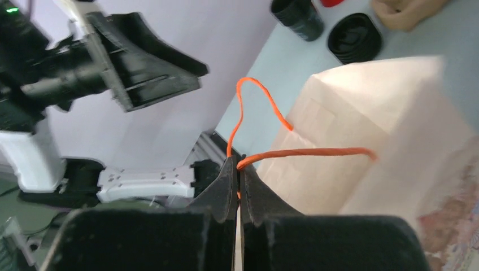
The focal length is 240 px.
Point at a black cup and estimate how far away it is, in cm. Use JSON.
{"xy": [296, 17], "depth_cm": 56.5}
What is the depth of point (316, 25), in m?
0.60
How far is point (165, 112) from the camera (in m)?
0.79
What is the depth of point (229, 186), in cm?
9.8
